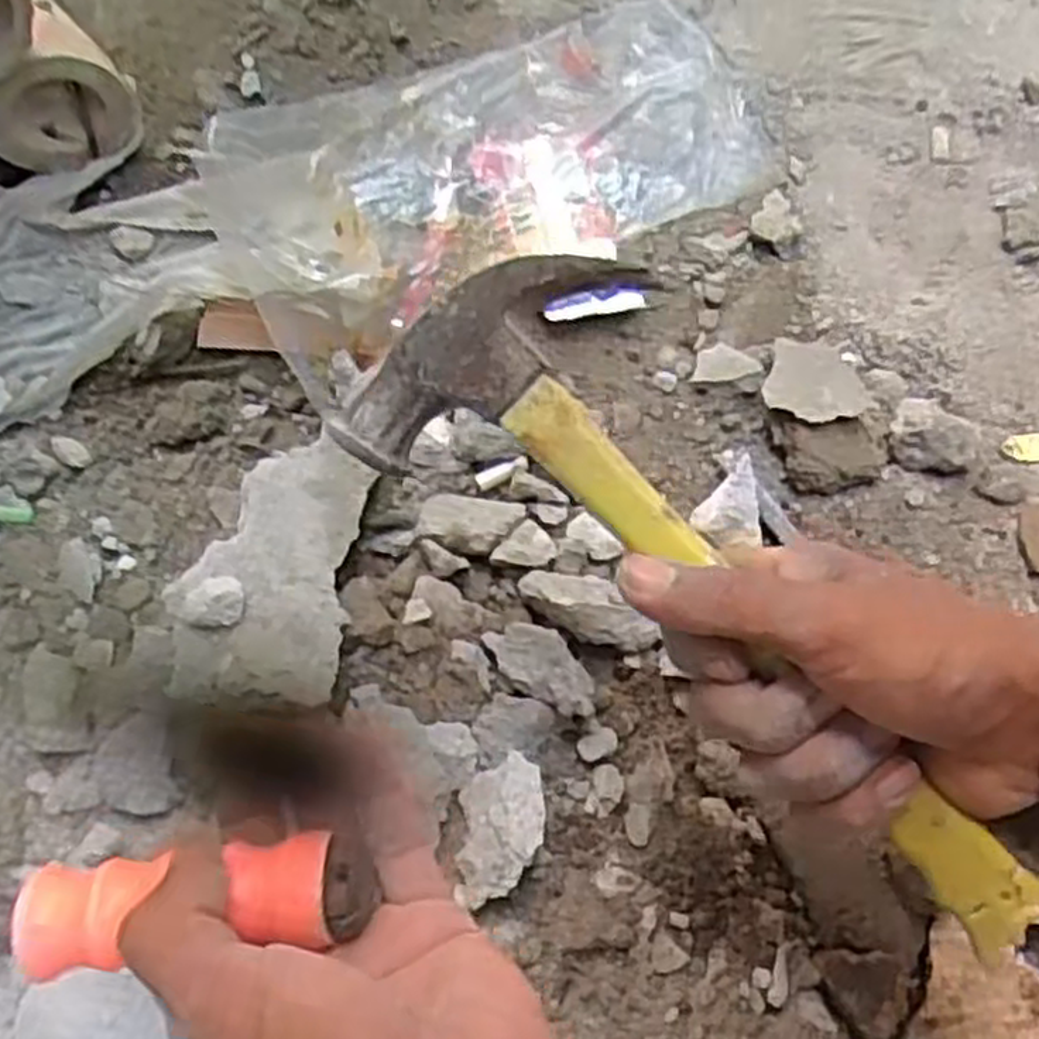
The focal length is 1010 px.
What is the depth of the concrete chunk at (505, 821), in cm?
39.5
